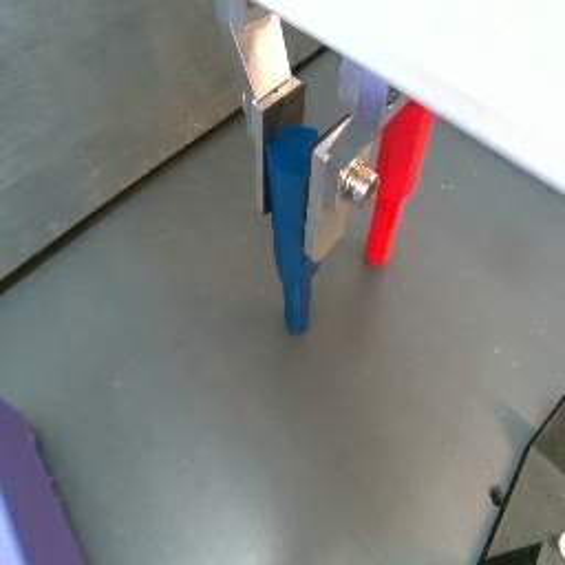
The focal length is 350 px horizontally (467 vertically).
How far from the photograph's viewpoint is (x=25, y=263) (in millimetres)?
237

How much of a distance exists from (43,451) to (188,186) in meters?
0.161

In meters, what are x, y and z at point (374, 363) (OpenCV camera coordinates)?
(0.056, 0.033, 0.197)

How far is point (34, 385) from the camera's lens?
19.5 centimetres

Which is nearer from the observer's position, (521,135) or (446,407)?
(521,135)

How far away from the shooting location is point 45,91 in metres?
0.229

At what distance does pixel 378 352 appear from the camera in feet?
0.656

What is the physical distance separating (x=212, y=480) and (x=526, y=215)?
9.84 inches

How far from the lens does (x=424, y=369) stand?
194 mm

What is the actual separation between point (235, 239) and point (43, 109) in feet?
0.469

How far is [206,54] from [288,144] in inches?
7.44

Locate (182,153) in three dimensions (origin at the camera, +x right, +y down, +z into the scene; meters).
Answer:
(-0.078, -0.082, 0.287)

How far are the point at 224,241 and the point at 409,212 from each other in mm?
134

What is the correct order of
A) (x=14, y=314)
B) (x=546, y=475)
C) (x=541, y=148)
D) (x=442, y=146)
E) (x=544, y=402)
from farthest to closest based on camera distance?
(x=442, y=146), (x=14, y=314), (x=544, y=402), (x=546, y=475), (x=541, y=148)

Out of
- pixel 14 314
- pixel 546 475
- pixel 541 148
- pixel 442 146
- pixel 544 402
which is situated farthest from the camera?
pixel 442 146

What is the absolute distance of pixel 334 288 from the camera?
8.71 inches

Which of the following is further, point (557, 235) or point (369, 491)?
point (557, 235)

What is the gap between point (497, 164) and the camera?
272 mm

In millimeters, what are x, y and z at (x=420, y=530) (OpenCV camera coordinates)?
(67, 85, 158)

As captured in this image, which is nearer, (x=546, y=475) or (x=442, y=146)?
(x=546, y=475)

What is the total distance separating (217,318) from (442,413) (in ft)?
0.436

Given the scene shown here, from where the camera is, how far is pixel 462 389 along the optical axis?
18.8 cm

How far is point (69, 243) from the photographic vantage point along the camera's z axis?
0.244m
